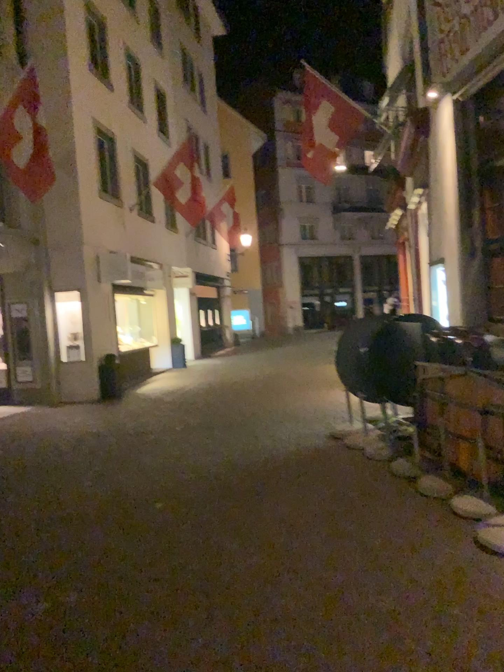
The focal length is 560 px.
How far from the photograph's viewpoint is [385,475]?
14.4 feet

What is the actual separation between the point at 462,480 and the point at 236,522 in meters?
1.58

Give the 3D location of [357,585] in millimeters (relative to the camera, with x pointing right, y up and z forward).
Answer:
(540, -1307, 2850)

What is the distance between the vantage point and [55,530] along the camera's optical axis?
13.7 feet

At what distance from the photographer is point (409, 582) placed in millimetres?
2803

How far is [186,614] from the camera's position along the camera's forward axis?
2.81 meters

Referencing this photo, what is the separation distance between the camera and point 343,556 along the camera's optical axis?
125 inches

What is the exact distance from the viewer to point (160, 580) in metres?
3.18

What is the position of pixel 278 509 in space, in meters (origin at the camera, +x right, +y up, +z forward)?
(0.20, -1.29, 4.00)

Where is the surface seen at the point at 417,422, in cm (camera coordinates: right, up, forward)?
(141, -80, 475)

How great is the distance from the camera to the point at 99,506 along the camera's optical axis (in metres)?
4.56

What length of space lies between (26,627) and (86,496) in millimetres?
1991

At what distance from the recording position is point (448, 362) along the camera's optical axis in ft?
14.7

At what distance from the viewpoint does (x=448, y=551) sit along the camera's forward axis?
307 centimetres
